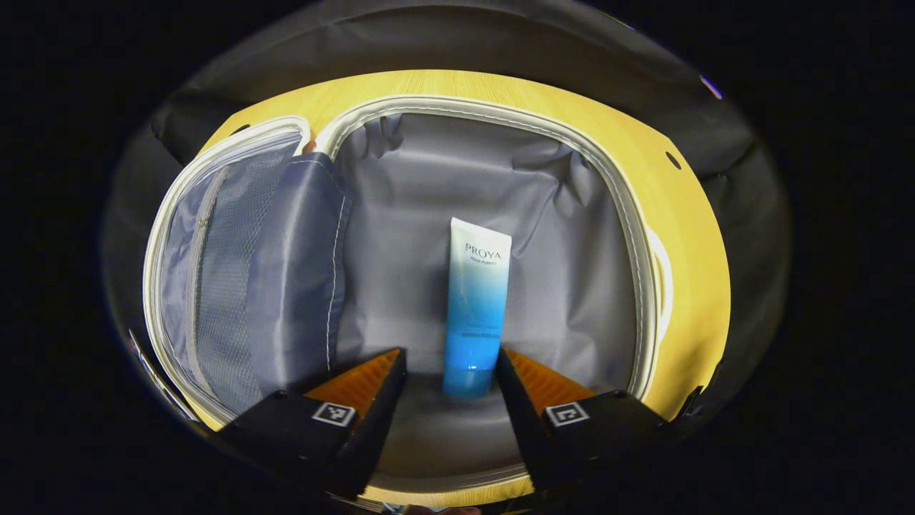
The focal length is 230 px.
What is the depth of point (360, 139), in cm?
12.8
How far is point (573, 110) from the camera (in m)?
0.253
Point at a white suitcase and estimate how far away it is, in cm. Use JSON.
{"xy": [646, 301], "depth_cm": 10.7}
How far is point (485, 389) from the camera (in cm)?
12.6
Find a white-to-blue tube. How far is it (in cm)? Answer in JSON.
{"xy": [473, 308], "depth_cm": 13.4}
